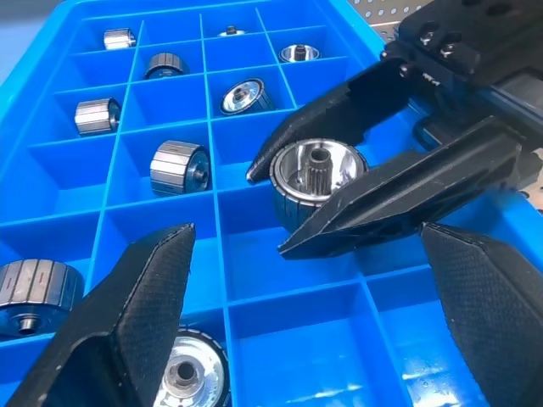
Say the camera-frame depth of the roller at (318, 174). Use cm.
about 13.4 cm
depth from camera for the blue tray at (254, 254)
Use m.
about 0.170 m
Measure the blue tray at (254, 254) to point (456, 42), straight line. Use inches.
about 4.8 in
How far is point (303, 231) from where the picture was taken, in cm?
about 11.7 cm
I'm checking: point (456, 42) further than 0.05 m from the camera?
yes
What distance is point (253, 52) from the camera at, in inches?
about 10.6 in
